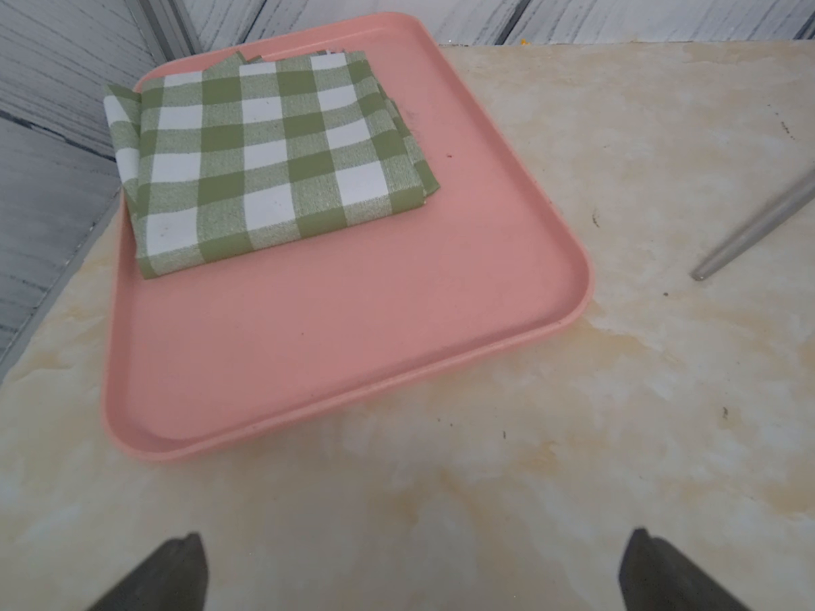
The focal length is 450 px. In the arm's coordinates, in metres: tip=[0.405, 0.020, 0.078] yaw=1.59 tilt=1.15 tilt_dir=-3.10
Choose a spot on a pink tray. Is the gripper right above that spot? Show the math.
Pink tray: pixel (265, 336)
Spot straight below the gripper: (408, 594)
Offset right in the image ≈ -0.063 m
Offset up in the image ≈ 0.093 m
Image right, in the arm's axes = (cos(yaw), sin(yaw)) = (cos(1.59), sin(1.59)) = (-0.019, 1.000)
Image up, in the arm's axes = (-sin(yaw), cos(yaw)) = (-1.000, -0.019)
Move = offset right × image right + offset up × image up = -0.063 × (-0.019, 1.000) + 0.093 × (-1.000, -0.019) = (-0.092, -0.065) m
New position = tip + move = (0.405, 0.020) + (-0.092, -0.065) = (0.313, -0.045) m
Distance to move = √((-0.092)² + (-0.065)²) = 0.113 m
Lined up (within 0.02 m)? 0.113 ≥ 0.02, so no
